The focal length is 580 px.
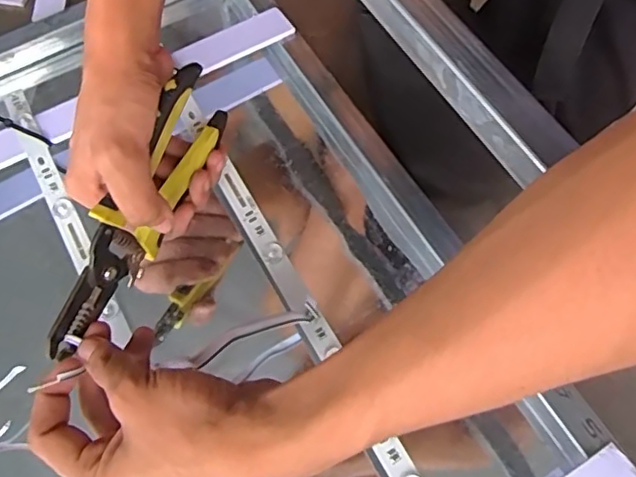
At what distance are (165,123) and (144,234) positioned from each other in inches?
2.57

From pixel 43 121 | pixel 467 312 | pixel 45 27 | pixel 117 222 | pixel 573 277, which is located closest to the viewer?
pixel 573 277

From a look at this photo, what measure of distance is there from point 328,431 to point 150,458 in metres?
0.084

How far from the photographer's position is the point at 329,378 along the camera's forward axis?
0.740 feet

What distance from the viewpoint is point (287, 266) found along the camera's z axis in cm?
36.1

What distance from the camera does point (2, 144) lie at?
1.281 feet

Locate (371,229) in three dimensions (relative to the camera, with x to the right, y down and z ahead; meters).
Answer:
(0.036, -0.006, 0.393)

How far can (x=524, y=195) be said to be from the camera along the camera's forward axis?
20.3cm

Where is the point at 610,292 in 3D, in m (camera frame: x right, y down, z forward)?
(0.080, 0.015, 0.163)

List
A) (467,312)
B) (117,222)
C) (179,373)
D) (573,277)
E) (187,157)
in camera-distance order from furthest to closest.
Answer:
1. (187,157)
2. (117,222)
3. (179,373)
4. (467,312)
5. (573,277)

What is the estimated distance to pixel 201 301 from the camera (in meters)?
0.427

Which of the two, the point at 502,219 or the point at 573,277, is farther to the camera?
the point at 502,219

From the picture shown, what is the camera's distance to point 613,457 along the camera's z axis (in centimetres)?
30.5

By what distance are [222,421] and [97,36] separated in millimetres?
202

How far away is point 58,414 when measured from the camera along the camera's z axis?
28.1cm

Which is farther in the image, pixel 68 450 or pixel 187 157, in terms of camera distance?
pixel 187 157

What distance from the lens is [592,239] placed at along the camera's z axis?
6.61 inches

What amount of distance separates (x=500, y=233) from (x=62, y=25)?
1.314ft

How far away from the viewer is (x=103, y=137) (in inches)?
11.27

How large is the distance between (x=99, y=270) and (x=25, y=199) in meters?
0.170

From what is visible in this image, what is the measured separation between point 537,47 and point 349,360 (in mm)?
301

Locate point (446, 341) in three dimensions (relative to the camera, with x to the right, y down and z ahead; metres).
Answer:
(0.042, 0.034, 0.192)

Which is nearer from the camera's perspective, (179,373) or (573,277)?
(573,277)
